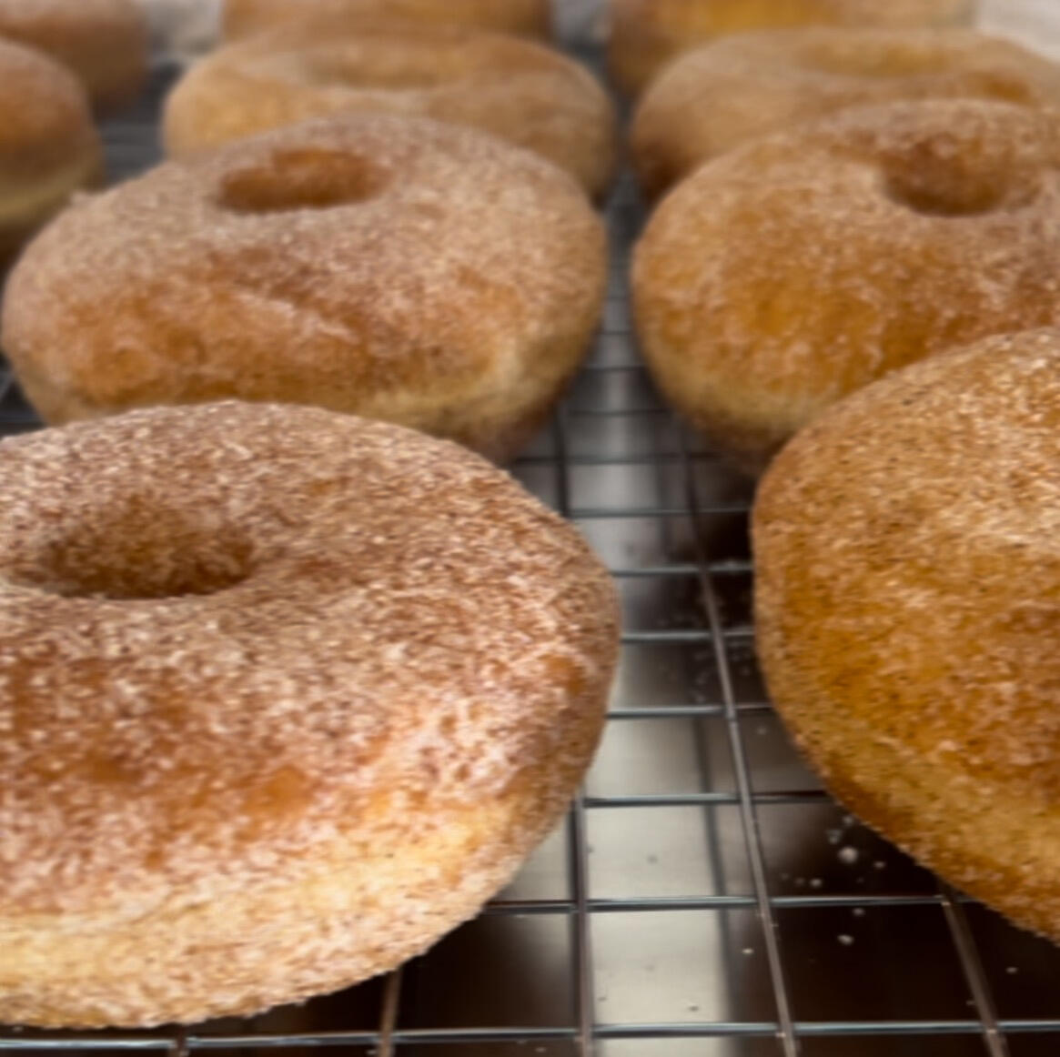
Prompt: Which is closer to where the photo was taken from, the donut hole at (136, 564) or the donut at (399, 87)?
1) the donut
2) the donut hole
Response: 2) the donut hole

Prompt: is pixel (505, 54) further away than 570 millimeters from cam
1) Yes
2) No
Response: 2) No

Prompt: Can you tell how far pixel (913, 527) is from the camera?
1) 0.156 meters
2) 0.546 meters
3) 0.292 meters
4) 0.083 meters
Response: 3) 0.292 meters

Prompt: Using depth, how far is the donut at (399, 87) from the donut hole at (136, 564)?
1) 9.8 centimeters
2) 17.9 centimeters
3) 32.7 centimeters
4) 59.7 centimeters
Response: 2) 17.9 centimeters

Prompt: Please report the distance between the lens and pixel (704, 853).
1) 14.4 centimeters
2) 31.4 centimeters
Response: 2) 31.4 centimeters

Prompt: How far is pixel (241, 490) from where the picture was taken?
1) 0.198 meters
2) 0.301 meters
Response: 2) 0.301 meters

